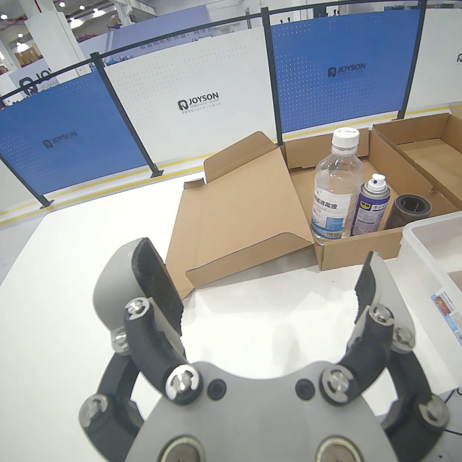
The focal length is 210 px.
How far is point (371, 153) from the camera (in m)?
0.49
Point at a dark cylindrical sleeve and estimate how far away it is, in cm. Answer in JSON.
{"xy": [407, 210], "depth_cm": 29.7}
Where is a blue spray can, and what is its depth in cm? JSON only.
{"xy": [369, 205], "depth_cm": 30.6}
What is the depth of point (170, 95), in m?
1.95
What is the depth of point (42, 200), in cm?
245.8
